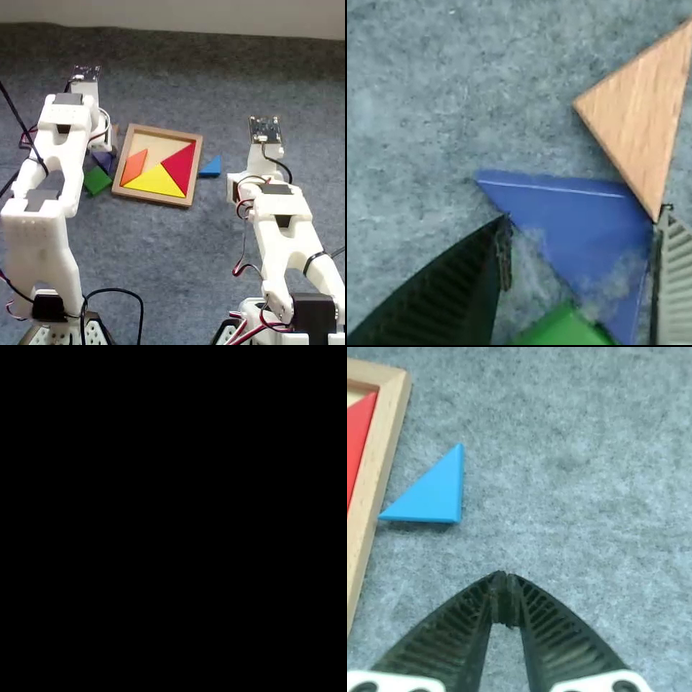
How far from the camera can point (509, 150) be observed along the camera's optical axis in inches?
4.73

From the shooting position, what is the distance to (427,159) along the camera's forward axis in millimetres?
122

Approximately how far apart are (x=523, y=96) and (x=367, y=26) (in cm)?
4.1

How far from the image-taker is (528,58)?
11.3cm

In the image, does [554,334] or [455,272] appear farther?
[554,334]

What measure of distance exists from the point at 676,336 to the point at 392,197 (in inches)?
3.11

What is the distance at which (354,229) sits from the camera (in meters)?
0.130

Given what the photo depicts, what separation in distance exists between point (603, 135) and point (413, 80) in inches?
1.91

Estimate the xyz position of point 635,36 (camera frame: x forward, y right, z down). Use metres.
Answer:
(0.110, 0.028, -0.033)

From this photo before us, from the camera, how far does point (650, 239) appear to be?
11.9 centimetres

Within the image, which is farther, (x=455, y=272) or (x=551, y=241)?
(x=551, y=241)

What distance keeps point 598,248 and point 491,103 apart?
0.156ft

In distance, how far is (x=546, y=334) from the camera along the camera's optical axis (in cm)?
12.8

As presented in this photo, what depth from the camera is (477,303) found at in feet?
0.334

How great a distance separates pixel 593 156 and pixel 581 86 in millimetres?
18

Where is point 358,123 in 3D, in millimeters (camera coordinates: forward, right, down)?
(119, -41, -12)

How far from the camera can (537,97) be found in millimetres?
116

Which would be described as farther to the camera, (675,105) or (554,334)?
(554,334)

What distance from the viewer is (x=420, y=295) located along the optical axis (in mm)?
97

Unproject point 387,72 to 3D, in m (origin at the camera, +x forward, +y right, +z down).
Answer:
(0.115, -0.032, -0.025)
